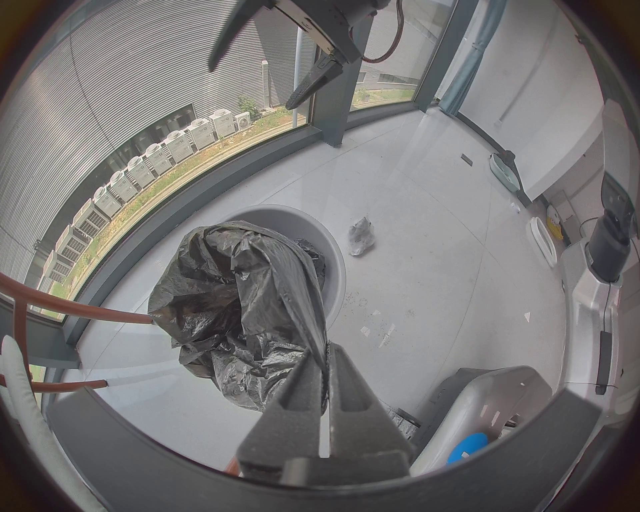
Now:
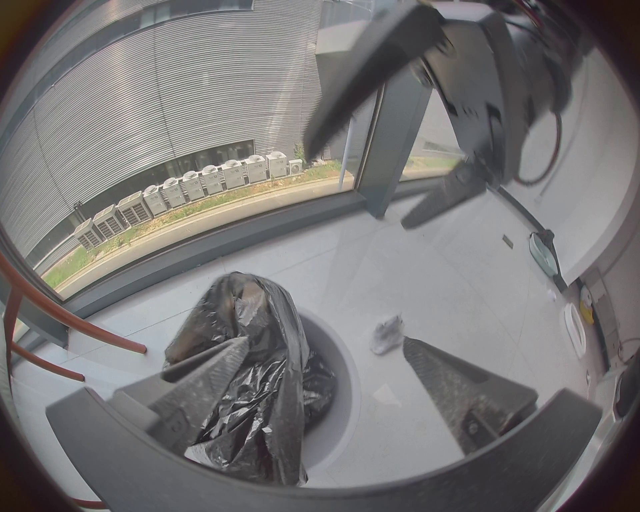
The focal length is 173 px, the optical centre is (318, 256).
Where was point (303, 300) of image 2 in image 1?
hidden
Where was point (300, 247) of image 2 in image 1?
[267, 183]
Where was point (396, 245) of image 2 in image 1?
[356, 167]
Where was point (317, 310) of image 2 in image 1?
hidden
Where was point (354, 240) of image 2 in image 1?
[316, 168]
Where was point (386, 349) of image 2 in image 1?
[362, 251]
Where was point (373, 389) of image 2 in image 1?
[359, 286]
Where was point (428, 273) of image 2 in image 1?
[389, 187]
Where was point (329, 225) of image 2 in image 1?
[290, 159]
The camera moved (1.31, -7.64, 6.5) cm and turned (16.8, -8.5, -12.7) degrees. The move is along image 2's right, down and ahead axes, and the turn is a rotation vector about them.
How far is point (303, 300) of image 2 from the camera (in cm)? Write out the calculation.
Same point in image 1: hidden, so can't triangulate
Estimated depth ≈ 48.1 cm
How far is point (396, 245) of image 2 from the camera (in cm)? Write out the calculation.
Same point in image 1: (356, 167)
Lens distortion: too large to triangulate
Estimated depth ≈ 66.0 cm
